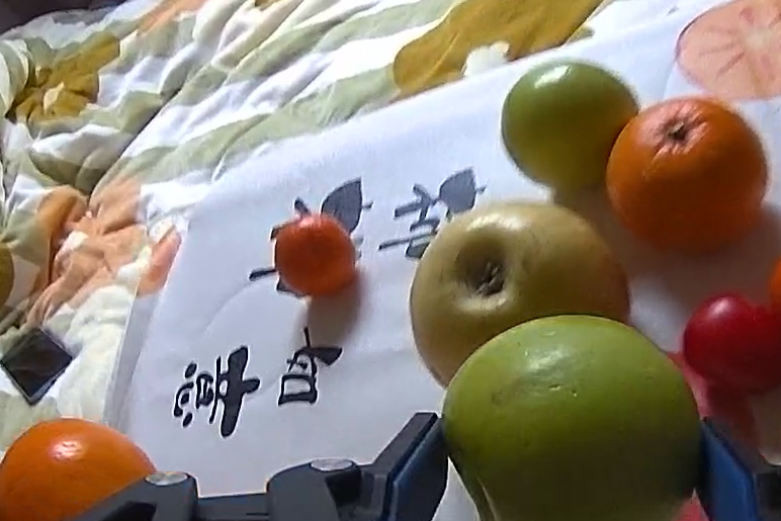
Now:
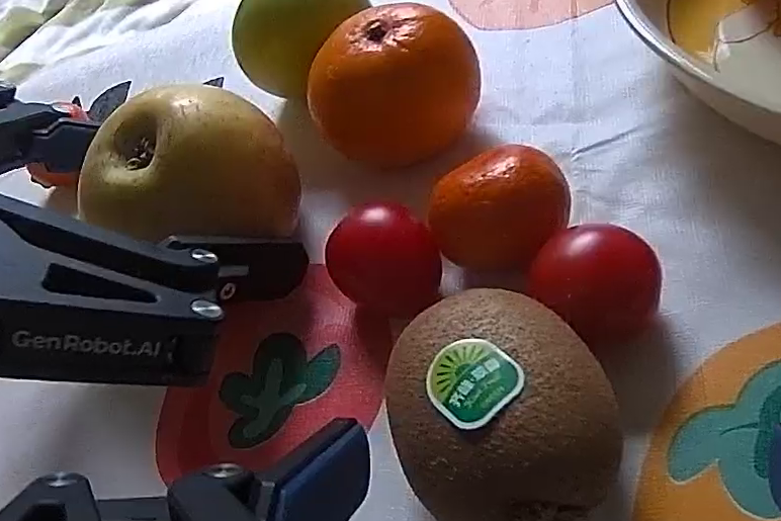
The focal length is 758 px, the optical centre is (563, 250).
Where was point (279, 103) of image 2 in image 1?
[557, 192]
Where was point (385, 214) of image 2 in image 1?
[729, 305]
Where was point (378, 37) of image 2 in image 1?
[682, 139]
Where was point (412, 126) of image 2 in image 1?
[723, 216]
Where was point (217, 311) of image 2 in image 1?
hidden
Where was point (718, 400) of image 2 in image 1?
out of view
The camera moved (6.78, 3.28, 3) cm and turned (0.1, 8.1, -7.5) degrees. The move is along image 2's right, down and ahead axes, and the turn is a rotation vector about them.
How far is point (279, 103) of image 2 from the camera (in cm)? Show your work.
Same point in image 1: (557, 192)
Lens distortion: too large to triangulate
Depth ~ 29.0 cm
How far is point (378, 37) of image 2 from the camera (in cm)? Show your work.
Same point in image 1: (682, 139)
Lens distortion: too large to triangulate
Depth ~ 23.0 cm
